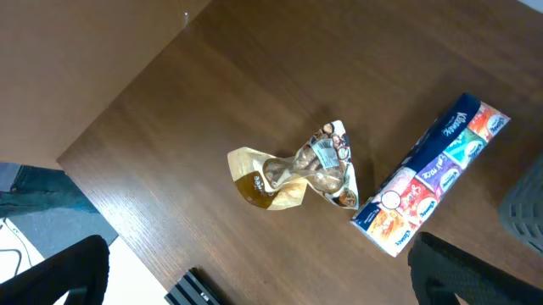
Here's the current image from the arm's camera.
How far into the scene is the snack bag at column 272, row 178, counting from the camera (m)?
approximately 0.443 m
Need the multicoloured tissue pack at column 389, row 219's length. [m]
approximately 0.267 m
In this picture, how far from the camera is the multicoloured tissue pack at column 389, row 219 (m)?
approximately 0.396 m
